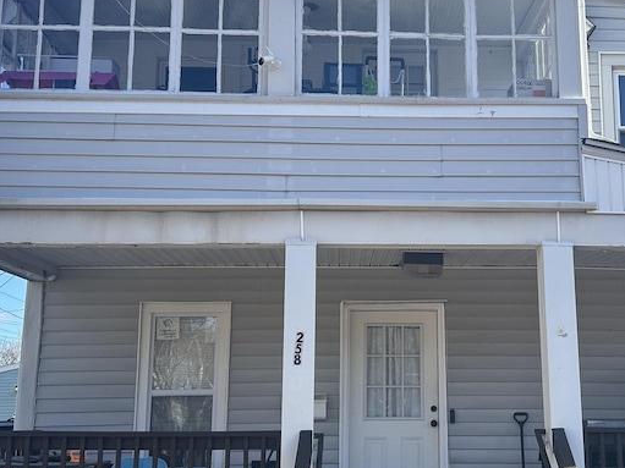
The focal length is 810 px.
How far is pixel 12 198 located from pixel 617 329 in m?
5.65

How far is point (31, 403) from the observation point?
8110mm

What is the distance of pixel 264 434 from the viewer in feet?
18.5

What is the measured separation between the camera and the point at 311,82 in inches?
269

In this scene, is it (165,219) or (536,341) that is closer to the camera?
(165,219)

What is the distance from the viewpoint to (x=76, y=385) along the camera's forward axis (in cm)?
809

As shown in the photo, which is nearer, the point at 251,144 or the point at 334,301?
the point at 251,144

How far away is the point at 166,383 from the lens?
26.4ft

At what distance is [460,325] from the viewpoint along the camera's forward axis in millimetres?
7854

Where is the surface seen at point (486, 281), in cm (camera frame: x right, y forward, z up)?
(173, 791, -48)

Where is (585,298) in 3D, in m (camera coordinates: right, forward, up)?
(2.75, 7.90, -0.65)

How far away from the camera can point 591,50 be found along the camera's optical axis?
8.52 meters

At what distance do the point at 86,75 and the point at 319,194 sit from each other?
2.05 meters

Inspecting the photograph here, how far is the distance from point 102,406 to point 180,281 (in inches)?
55.7

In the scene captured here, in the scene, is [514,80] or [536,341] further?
[536,341]

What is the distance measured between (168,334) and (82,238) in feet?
7.40

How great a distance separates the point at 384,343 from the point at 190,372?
1.93 meters

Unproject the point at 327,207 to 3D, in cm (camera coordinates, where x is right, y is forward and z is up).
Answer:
(12, 602, 20)

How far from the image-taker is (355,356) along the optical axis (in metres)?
7.88

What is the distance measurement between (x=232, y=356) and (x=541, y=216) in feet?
11.3

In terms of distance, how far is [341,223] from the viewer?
6.04 metres
